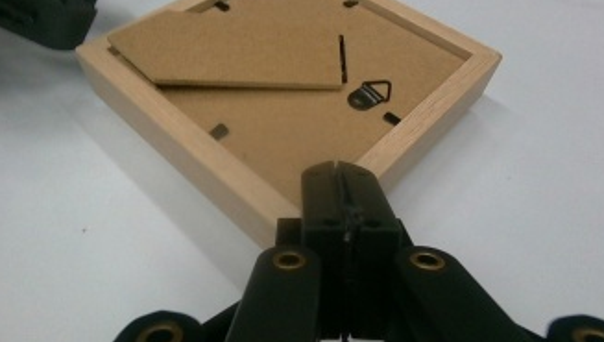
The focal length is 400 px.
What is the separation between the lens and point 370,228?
7.1cm

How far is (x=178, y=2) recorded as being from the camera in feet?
0.569

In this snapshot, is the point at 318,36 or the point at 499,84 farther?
the point at 499,84

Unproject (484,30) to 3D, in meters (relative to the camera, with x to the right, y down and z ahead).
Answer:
(0.102, -0.078, 0.226)

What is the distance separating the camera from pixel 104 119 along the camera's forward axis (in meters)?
0.173

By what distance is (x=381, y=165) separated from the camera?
0.126m

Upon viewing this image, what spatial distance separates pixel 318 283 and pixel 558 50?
0.726 ft

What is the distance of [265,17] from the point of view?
176 millimetres

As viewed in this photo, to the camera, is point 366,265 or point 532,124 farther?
point 532,124

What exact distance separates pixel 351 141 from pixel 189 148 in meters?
0.054

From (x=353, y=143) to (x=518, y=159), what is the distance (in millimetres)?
82

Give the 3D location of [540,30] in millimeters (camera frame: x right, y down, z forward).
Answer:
(134, -79, 229)

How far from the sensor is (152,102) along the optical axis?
13.9 cm

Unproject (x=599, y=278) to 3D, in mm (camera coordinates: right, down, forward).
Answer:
(104, 37, 140)

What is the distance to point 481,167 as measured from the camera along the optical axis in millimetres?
167

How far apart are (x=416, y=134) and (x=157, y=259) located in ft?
0.319

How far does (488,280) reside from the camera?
0.138 meters

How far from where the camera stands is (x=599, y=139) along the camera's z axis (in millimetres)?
180

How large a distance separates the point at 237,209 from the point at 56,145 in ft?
0.297

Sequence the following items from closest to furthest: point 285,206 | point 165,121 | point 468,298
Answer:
point 468,298, point 285,206, point 165,121

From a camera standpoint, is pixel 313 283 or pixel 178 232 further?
pixel 178 232

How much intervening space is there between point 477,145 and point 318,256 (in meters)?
0.130

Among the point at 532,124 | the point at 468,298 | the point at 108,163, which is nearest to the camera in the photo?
the point at 468,298
